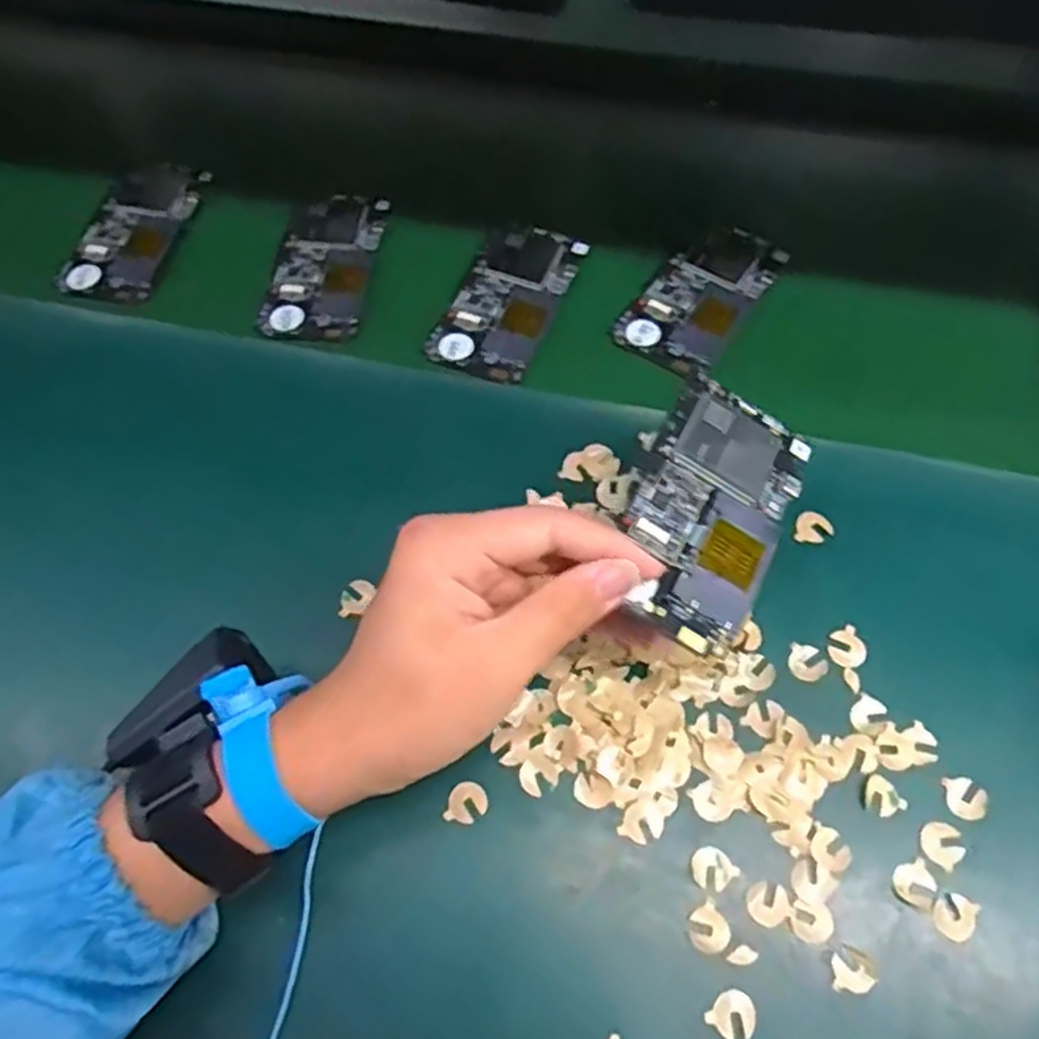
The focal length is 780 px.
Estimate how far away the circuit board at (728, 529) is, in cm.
33.6
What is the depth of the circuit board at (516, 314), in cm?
49.6
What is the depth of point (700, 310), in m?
0.49
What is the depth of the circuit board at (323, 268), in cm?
51.7
